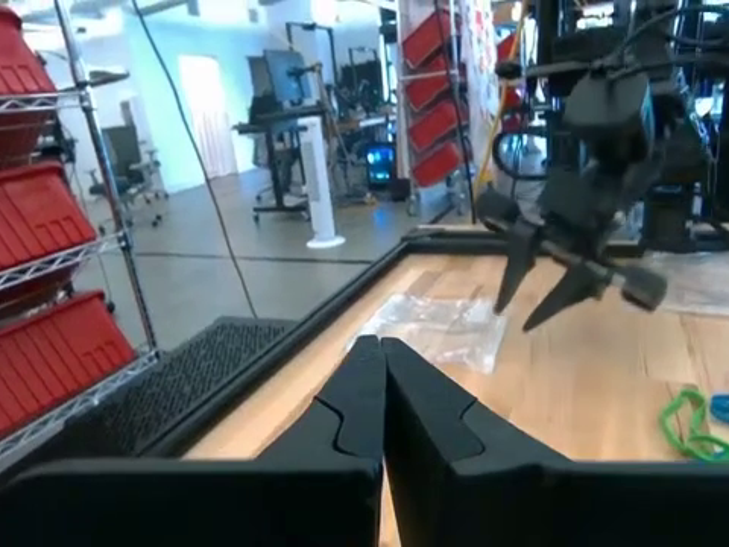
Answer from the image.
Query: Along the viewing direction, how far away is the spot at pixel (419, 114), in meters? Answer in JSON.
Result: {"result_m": 4.109}
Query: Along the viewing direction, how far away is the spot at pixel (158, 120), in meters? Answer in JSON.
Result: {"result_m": 5.075}
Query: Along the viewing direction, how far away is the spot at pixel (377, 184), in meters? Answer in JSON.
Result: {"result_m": 4.931}
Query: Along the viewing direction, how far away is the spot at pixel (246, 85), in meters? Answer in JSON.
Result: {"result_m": 4.953}
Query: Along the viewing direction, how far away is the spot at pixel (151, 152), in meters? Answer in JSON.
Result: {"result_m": 5.115}
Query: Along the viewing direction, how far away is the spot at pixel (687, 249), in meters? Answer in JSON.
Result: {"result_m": 0.657}
